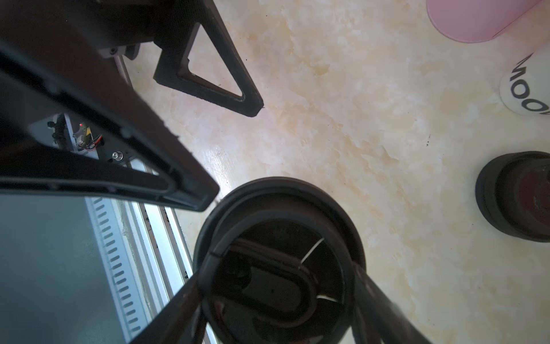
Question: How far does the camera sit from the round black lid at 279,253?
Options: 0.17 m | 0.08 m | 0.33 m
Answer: 0.08 m

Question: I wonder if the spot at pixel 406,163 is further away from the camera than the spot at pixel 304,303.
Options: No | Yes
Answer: Yes

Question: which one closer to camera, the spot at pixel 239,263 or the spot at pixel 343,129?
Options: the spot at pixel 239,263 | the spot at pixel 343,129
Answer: the spot at pixel 239,263

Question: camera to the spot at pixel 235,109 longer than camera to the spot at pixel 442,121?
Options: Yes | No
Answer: No

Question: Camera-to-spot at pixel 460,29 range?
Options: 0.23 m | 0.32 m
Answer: 0.23 m

